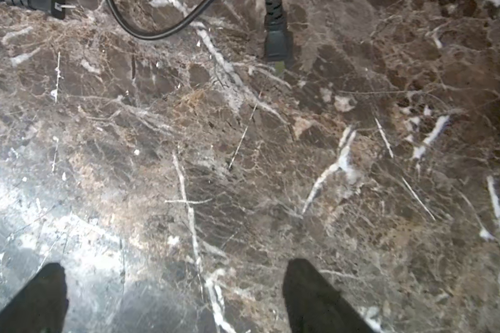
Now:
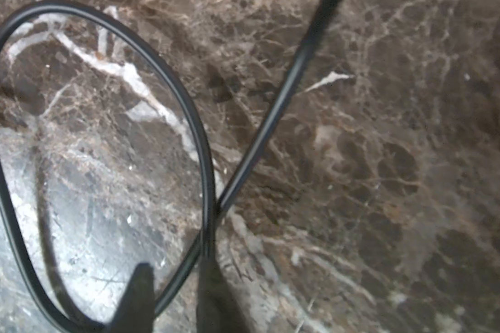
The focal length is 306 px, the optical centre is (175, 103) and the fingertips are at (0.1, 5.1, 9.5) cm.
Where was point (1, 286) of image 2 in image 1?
[81, 117]
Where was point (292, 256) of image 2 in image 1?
[248, 70]
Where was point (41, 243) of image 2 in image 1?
[105, 86]
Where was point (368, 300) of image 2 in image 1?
[288, 87]
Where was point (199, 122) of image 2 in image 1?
[193, 4]
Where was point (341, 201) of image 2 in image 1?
[271, 37]
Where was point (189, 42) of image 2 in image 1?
out of view
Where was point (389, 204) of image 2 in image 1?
[295, 36]
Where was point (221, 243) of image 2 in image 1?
[210, 69]
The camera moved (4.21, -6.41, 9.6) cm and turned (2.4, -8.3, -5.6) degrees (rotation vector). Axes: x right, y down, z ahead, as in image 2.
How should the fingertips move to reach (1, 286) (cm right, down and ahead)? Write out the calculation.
Match in image 1: (81, 117)
Lens distortion: small
Corrected for the turn = (81, 117) rotated by (-2.4, 8.3, 5.6) degrees = (126, 122)
Disparity in y = 122 - 286 = -164 px
Pixels from centre = 122 - 103 = 19 px
Depth = (focal length * move down - pixels from centre * move ahead) / disparity = (306 * (-6.41) - 19 * 9.6) / (-164) = (-1961.46 - 182.4) / (-164) = -2143.86 / (-164) = 13.1 cm
Right of the camera ≈ -7.5 cm
Down from the camera ≈ 7.4 cm
Offset = (right, down, depth) - fingertips = (-7.5, 7.4, 13.1) - (0.1, 5.1, 9.5) = (-7.6, 2.3, 3.6) cm
Would the fingertips close on that exact spot? no
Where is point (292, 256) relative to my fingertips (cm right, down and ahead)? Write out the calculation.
Match in image 1: (248, 70)
Lens distortion: small, but non-square pixels can throw off triangulation
Depth ≈ 12.4 cm
Right of the camera ≈ 4.8 cm
Down from the camera ≈ 5.8 cm
Offset = (right, down, depth) - fingertips = (4.8, 5.8, 12.4) - (0.1, 5.1, 9.5) = (4.7, 0.7, 2.9) cm
Would the fingertips close on that exact spot? no
